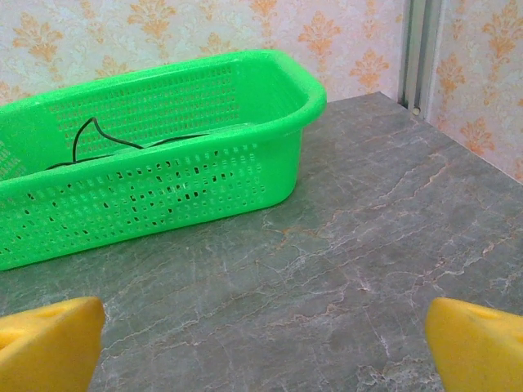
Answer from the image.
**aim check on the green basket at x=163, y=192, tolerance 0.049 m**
No

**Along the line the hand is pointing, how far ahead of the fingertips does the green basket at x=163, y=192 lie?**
6.3 in

